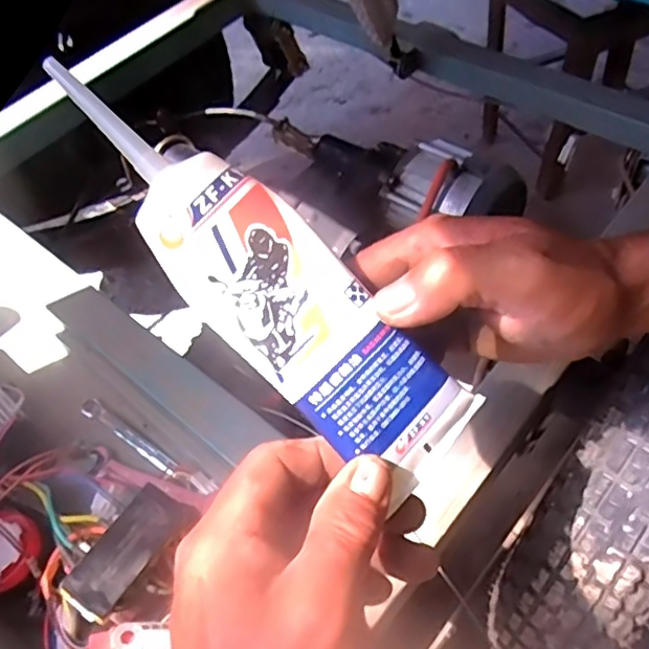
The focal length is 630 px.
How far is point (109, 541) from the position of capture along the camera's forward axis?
15.80 inches

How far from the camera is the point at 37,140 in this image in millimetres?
790

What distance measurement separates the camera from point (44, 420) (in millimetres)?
531

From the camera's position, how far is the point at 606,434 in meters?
0.34

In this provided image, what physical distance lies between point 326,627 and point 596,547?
8.03 inches

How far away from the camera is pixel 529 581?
1.210ft

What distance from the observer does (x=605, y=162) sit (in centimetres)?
92.4

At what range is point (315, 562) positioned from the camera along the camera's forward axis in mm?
209

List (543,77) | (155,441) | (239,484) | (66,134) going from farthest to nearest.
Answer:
(66,134) > (543,77) > (155,441) > (239,484)

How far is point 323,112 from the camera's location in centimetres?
123.2

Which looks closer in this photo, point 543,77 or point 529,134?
point 543,77

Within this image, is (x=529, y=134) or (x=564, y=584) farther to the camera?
(x=529, y=134)

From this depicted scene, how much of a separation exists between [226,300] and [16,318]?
0.44 m

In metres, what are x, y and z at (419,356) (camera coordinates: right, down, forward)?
(0.038, 0.013, 0.253)

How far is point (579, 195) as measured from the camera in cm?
100.1

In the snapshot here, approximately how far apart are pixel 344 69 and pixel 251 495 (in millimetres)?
1254

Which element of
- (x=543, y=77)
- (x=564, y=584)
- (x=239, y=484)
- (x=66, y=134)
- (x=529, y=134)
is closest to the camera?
(x=239, y=484)

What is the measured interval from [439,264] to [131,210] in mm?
684

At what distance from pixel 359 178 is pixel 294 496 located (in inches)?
19.75

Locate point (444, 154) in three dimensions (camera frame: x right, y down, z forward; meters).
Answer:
(0.132, -0.188, 0.696)

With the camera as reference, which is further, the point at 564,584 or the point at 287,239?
the point at 564,584

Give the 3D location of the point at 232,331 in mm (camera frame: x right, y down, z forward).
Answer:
(-36, 3, 246)

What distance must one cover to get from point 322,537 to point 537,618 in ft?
0.72
